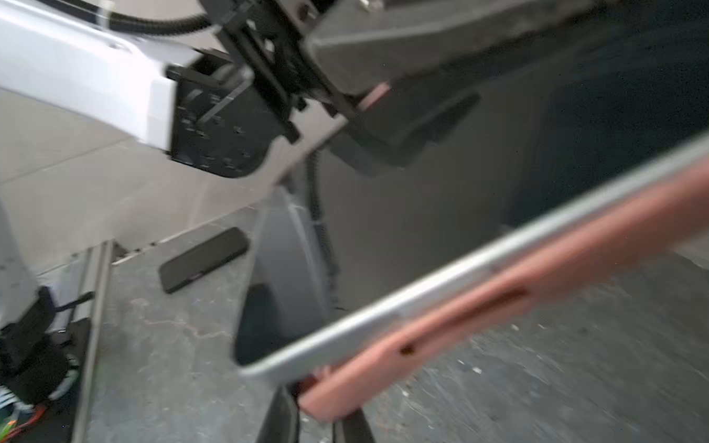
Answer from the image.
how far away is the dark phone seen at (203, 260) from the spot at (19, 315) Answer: That's roughly 25.3 cm.
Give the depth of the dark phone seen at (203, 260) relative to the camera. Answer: Its depth is about 57.6 cm.
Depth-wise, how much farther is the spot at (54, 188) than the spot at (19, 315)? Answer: Looks like 25.0 cm.
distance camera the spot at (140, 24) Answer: Estimated at 18.9 cm.
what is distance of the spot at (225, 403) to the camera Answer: The spot at (225, 403) sits about 39.7 cm away.
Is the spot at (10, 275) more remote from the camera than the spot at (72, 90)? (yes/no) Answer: yes
